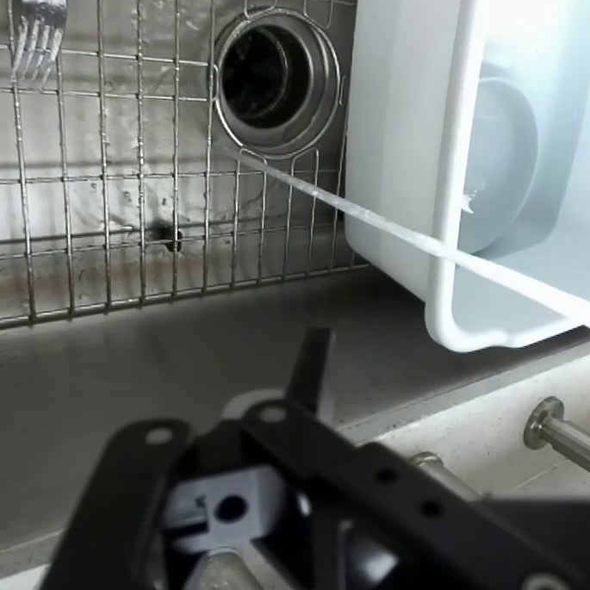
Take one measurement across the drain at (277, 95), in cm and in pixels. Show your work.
Actual size ≈ 12.3 cm
Edges: (276, 158), (279, 9)
Size in the image = √((279 - 276)² + (158 - 9)²) = 149 px
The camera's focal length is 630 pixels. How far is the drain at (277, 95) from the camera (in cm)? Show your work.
Depth = focal length · actual size / size in the image = 630 · 12.3 / 149 = 52.0 cm
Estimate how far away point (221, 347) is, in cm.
50.4
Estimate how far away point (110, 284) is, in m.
0.493
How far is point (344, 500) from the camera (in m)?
0.088
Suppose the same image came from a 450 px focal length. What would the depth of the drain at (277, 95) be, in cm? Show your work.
Depth = focal length · actual size / size in the image = 450 · 12.3 / 149 = 37.1 cm
